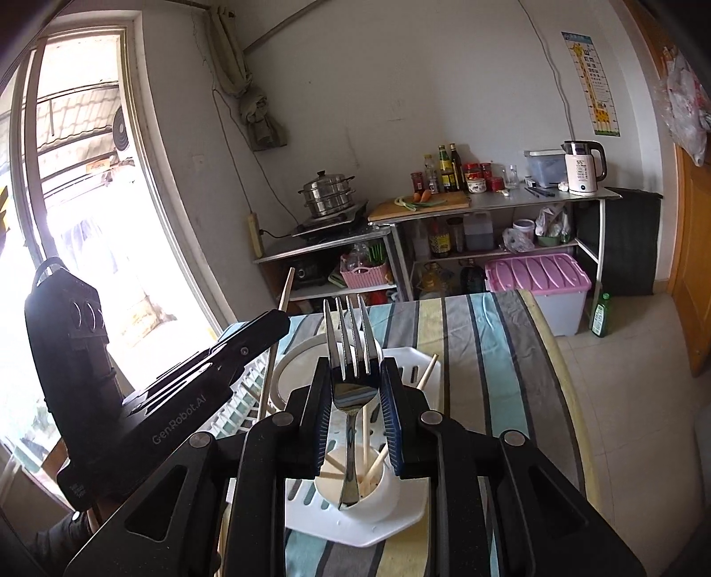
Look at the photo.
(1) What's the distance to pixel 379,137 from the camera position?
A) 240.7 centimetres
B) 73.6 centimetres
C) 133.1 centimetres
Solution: C
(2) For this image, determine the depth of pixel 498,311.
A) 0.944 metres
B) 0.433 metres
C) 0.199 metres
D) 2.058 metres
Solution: B
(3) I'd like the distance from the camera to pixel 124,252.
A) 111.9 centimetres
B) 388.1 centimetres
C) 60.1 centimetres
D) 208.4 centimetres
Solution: D
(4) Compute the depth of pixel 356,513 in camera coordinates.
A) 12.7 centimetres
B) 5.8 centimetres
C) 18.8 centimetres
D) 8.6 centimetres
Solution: C
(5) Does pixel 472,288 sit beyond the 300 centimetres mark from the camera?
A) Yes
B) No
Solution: B
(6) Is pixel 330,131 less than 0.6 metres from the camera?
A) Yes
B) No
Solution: B
